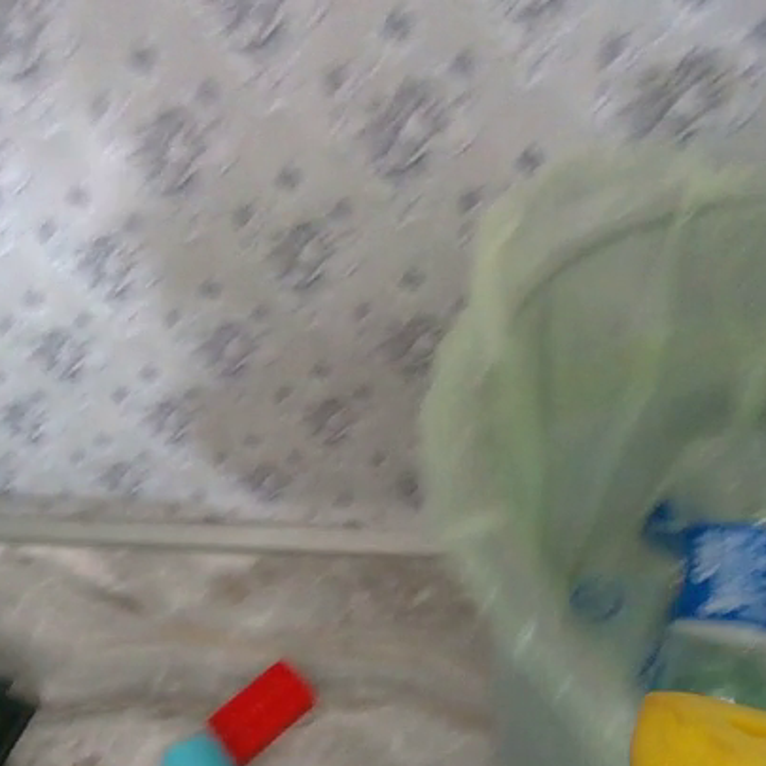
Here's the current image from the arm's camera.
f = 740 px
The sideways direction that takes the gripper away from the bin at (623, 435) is left.
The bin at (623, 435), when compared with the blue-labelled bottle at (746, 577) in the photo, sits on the left.
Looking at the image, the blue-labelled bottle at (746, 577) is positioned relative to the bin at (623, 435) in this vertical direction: down.
